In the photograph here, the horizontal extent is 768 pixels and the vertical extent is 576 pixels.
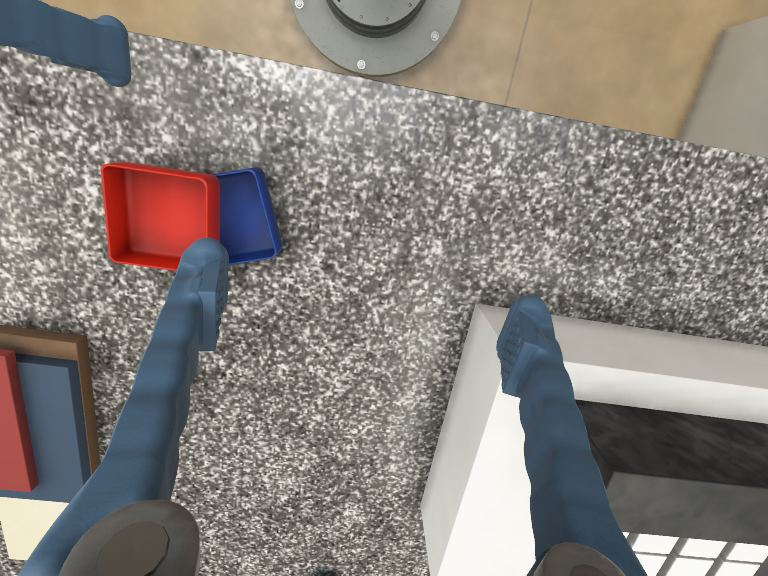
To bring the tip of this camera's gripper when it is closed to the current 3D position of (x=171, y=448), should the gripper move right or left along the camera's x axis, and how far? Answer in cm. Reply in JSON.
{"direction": "left", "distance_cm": 4.1}

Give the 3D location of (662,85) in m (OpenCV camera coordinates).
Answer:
(0.958, -0.697, 1.328)

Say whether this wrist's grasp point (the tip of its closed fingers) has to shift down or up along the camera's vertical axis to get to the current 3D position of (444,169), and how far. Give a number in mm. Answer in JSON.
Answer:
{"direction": "up", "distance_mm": 171}

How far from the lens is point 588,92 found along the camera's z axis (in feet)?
4.355

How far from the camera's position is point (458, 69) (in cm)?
128.9

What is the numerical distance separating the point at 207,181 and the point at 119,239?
14.7 cm

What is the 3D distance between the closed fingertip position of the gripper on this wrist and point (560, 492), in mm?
107

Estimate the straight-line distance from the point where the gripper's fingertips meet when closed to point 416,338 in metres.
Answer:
0.469

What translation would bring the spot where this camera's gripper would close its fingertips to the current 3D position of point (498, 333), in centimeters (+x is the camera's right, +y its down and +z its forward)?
(16.0, 5.7, 34.3)

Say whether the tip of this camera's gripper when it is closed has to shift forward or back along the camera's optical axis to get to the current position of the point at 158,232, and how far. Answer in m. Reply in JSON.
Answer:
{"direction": "forward", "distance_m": 0.335}

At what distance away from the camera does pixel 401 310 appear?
0.617 meters

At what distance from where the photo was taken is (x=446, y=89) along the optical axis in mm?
1309

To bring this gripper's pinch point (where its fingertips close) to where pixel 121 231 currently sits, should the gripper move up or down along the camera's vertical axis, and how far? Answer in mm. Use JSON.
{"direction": "up", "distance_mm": 77}

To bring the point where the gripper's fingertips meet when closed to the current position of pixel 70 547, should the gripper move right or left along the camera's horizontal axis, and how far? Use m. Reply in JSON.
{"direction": "left", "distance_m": 0.043}

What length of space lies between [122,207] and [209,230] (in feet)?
0.393

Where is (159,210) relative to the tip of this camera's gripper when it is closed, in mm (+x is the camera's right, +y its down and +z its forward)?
(-286, -105, 325)

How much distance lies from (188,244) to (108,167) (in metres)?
0.122

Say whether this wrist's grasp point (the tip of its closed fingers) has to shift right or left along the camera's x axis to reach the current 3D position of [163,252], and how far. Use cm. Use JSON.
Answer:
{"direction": "left", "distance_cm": 29.2}

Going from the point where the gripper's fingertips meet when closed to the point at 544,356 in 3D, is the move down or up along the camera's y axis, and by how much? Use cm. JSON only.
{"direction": "down", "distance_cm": 2.1}

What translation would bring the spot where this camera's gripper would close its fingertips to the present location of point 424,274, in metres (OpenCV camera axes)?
(0.068, -0.025, 0.420)
